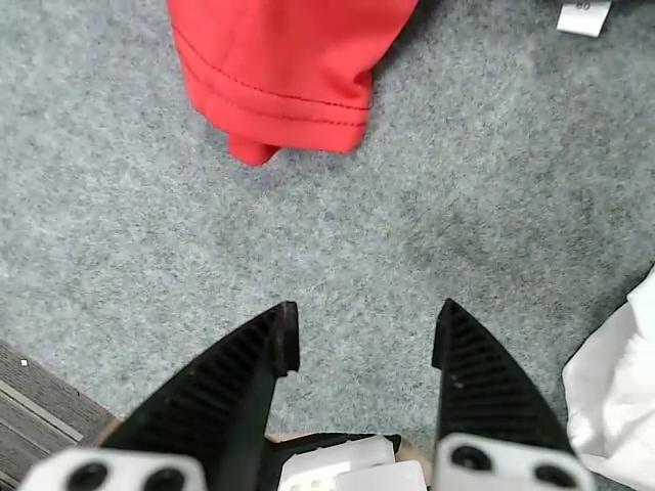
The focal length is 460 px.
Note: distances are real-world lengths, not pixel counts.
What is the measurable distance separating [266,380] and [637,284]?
0.596 feet

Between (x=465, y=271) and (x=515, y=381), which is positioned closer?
(x=515, y=381)

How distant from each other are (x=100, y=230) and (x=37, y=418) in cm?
138.1

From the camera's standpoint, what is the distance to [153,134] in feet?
0.640

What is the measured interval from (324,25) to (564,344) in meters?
0.177

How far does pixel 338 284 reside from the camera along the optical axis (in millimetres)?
212

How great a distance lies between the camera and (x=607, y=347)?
0.201 meters

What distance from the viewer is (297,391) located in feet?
0.757

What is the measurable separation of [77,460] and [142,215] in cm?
14.7

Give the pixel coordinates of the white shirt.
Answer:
[620,377]

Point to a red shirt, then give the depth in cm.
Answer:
(286, 61), 14.8 cm

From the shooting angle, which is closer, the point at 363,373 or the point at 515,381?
the point at 515,381

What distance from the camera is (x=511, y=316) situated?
0.702 ft

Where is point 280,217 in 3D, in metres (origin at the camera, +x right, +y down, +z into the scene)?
(-0.015, -0.010, 0.203)

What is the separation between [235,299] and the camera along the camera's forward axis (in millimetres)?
217

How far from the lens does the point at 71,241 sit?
21.4 cm

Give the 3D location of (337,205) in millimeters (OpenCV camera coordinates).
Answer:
(9, -15, 200)

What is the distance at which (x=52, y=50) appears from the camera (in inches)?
7.34

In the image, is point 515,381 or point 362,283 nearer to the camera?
point 515,381
